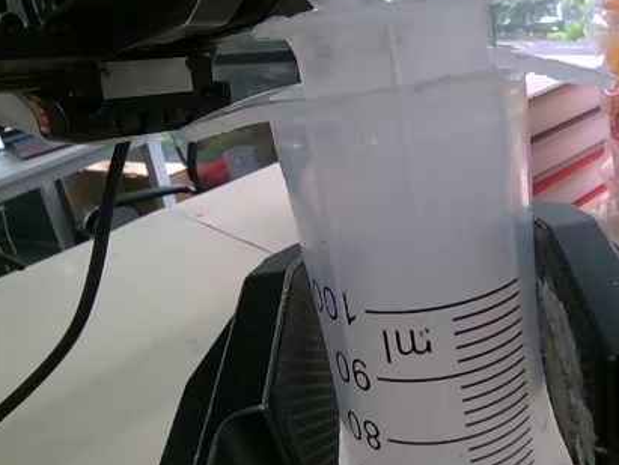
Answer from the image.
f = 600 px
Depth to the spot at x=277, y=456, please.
It's 64 millimeters away.

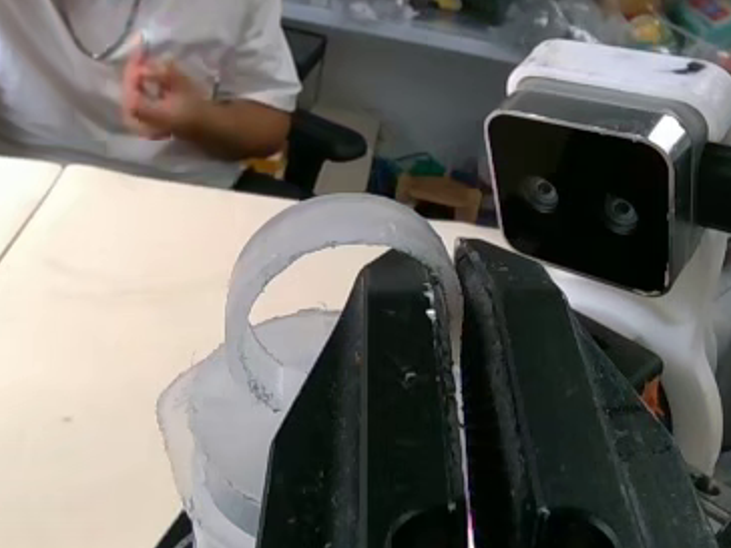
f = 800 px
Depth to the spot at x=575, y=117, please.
It's 143 millimeters away.

